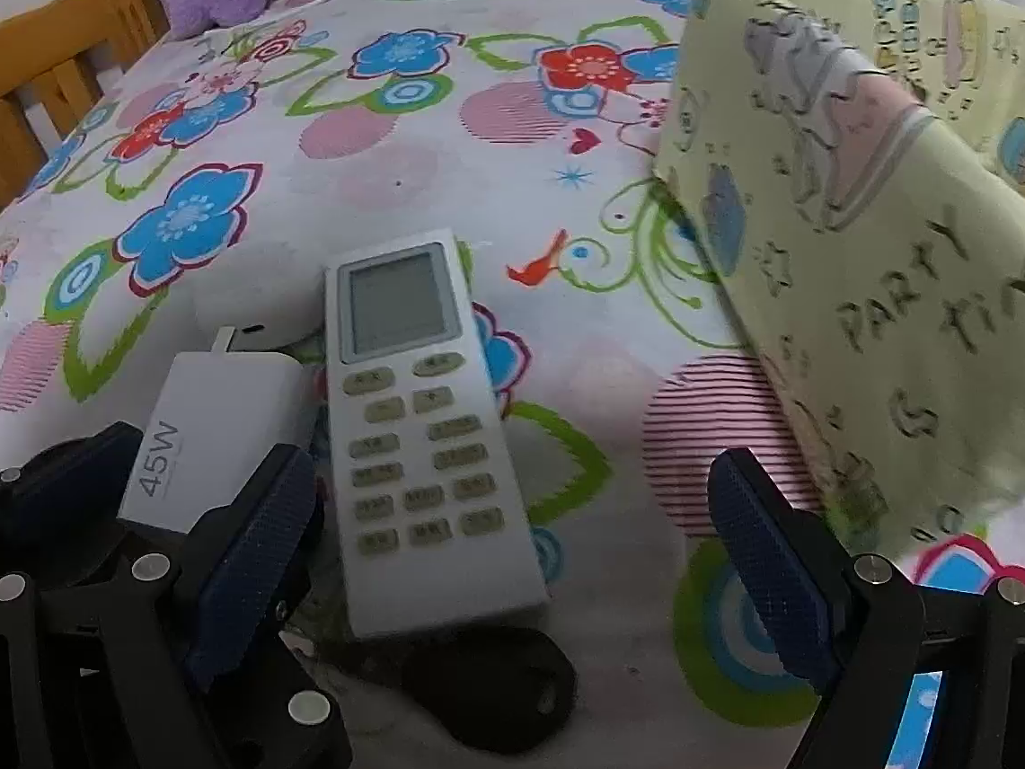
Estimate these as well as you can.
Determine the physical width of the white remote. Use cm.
4

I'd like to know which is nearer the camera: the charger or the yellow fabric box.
yellow fabric box

